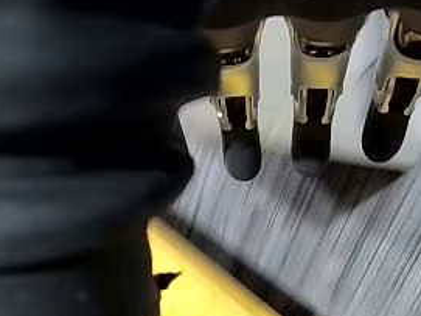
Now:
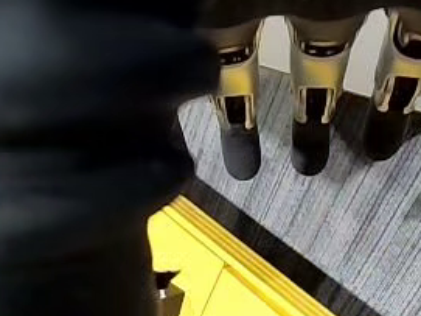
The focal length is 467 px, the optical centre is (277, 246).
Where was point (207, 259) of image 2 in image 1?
[197, 295]
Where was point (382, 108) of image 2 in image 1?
on the gripper
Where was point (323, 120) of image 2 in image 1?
on the gripper
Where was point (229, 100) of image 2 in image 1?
on the gripper
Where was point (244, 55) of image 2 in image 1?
on the gripper
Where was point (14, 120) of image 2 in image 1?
on the gripper
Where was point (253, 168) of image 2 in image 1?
on the gripper
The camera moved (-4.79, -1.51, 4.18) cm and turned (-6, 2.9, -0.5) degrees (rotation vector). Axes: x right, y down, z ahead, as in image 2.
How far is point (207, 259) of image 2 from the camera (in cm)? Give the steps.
Same point in image 1: (197, 295)
Lens distortion: small
With the camera's turn undone = (197, 295) rotated by (6, -2.9, 0.5) degrees = (173, 245)
Disparity in x = 173 - 207 = -34 px
Pixels from centre = 173 - 277 = -104 px
Depth = (focal length * move right - pixels from centre * move ahead) / disparity = (467 * (-4.79) - (-104) * 4.18) / (-34) = (-2236.93 - (-434.72)) / (-34) = -1802.21 / (-34) = 53.0 cm
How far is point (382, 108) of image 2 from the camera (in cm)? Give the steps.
Same point in image 1: it moves with the camera, so can't triangulate
Estimated depth: about 15.4 cm
